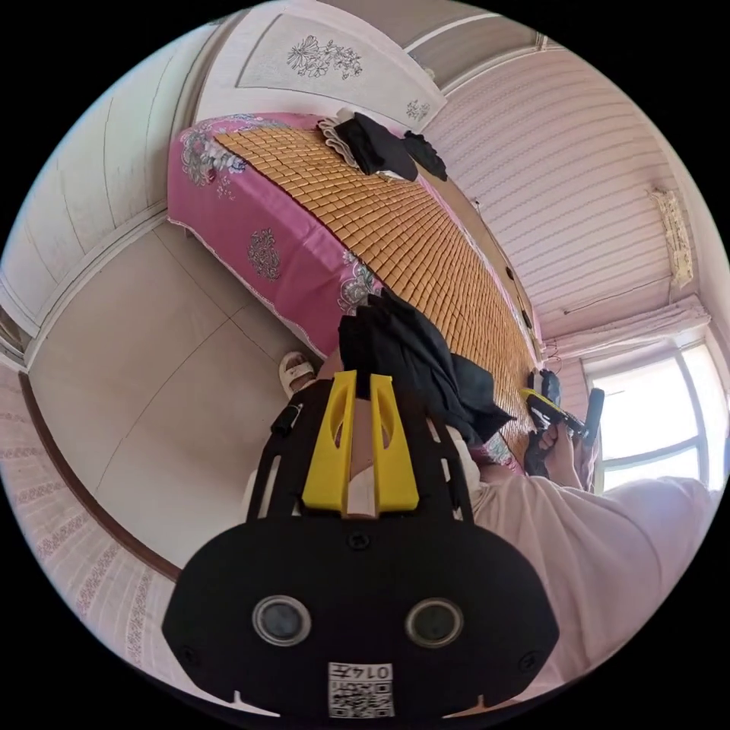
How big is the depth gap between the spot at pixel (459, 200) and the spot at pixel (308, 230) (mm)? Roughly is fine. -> 922 millimetres
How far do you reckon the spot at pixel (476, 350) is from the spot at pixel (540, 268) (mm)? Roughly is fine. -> 2093 millimetres
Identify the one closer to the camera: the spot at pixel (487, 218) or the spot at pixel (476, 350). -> the spot at pixel (476, 350)
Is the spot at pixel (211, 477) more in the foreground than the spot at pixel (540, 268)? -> yep
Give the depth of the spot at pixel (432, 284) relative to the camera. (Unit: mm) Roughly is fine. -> 592 millimetres
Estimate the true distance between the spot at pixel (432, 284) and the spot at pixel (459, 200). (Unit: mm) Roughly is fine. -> 1447 millimetres
